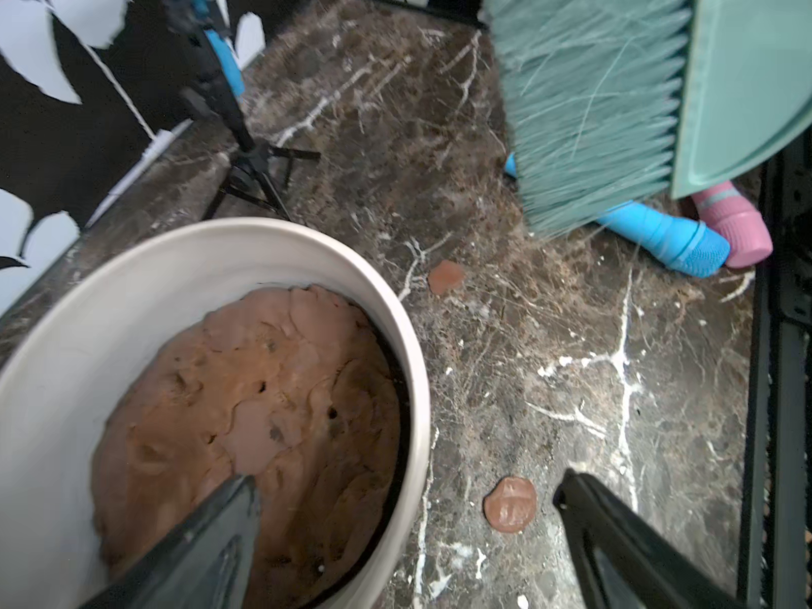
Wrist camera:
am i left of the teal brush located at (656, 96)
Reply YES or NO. YES
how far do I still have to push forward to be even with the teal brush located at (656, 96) 8.1 centimeters
